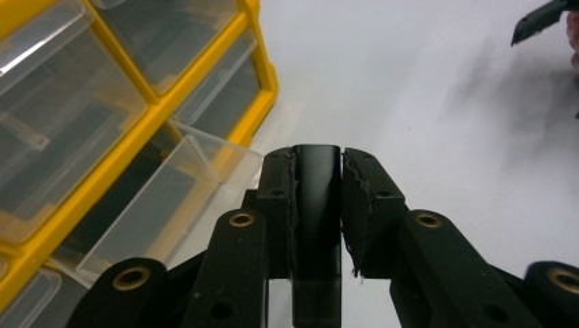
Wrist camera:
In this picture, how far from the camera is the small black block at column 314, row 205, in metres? 0.093 m
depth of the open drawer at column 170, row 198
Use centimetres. 26.0 cm
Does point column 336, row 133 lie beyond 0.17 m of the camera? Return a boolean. True
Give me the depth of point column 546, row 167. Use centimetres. 27.5 cm
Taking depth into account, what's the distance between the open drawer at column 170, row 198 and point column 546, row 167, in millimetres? 347 mm
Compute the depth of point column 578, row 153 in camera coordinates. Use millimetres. 278 mm
